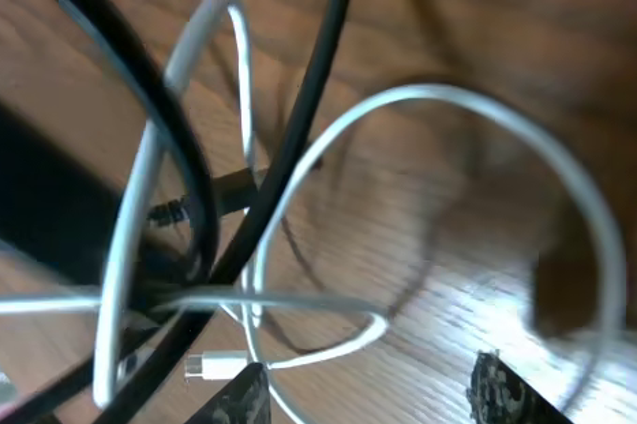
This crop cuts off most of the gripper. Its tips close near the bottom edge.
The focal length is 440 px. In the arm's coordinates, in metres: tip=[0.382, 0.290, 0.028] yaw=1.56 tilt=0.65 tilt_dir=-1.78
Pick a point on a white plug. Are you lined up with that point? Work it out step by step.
White plug: at (206, 367)
Going straight down, the gripper lands at: (438, 338)
Gap right in the image: about -0.120 m
Gap up in the image: about -0.059 m
Image right, in the arm's axes = (cos(yaw), sin(yaw)) = (cos(1.56), sin(1.56)) = (0.011, 1.000)
Image up, in the arm's axes = (-sin(yaw), cos(yaw)) = (-1.000, 0.011)
Move = gap right * image right + gap up * image up = -0.120 * (0.011, 1.000) + (-0.059) * (-1.000, 0.011) = (0.058, -0.121) m
Target = tip + move = (0.382, 0.290) + (0.058, -0.121) = (0.440, 0.169) m
Length of the move = sqrt(0.058^2 + (-0.121)^2) = 0.134 m
Lined up (within 0.02 m)? 0.134 >= 0.02, so no
